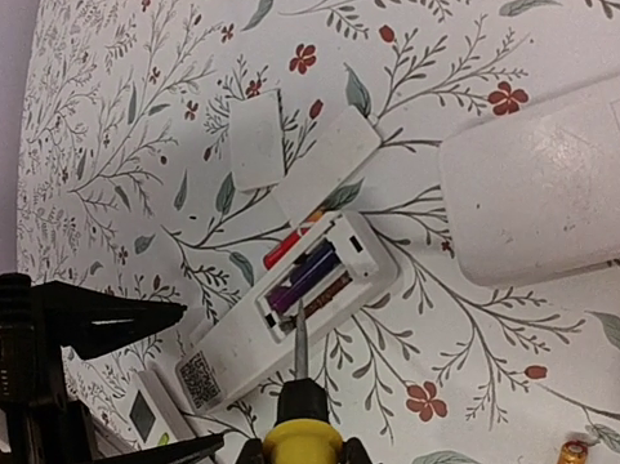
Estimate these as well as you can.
Between the screwdriver @ (299, 433) and the spot at pixel (115, 258), the distance is 12 inches.
From the viewpoint of this photo, the screwdriver @ (299, 433) is 3 inches away.
Looking at the spot at pixel (603, 175) and the spot at pixel (115, 258), the camera sits closer to the spot at pixel (603, 175).
The z-distance from the camera to the spot at pixel (458, 222) is 6 inches.
Measured from the camera, the farther of the spot at pixel (468, 422) and the spot at pixel (96, 342) is the spot at pixel (96, 342).
Of the spot at pixel (619, 335) and the spot at pixel (57, 119), the one with the larger depth is the spot at pixel (57, 119).
